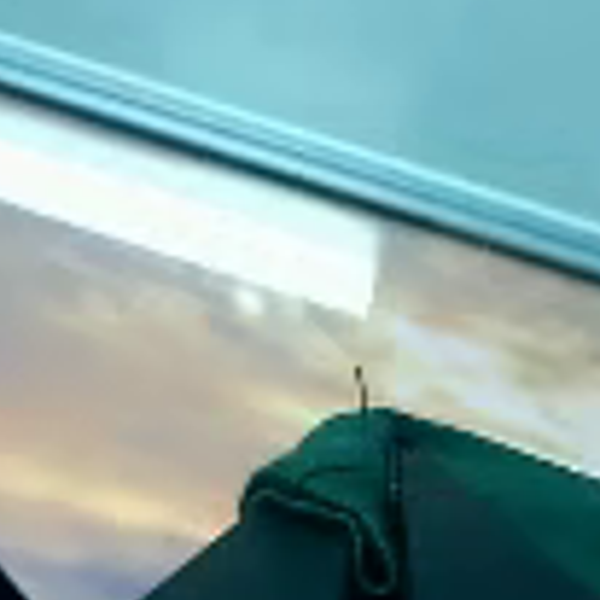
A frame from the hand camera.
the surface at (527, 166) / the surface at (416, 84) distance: 11.2cm.
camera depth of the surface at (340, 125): 106.8cm.
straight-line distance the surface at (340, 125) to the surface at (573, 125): 17.8cm.
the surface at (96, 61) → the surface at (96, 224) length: 14.7cm.
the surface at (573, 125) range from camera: 101.3cm.
